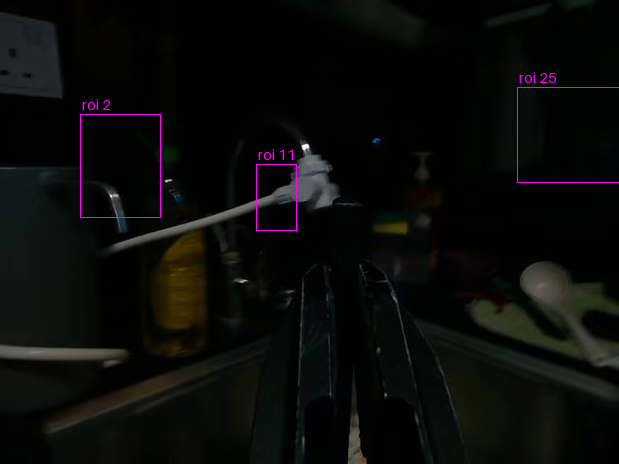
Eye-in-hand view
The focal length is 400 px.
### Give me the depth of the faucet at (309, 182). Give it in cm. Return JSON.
{"result_cm": 42.2}

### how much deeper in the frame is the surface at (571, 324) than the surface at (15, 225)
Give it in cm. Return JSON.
{"result_cm": 21.6}

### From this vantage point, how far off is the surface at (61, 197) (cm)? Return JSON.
{"result_cm": 36.4}

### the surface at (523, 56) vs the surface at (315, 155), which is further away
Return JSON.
{"result": "surface at (523, 56)"}

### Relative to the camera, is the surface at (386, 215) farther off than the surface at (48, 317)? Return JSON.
{"result": true}

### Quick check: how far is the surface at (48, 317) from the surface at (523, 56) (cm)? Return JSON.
{"result_cm": 90.6}

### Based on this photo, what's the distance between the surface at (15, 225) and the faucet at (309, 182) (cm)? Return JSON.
{"result_cm": 27.6}

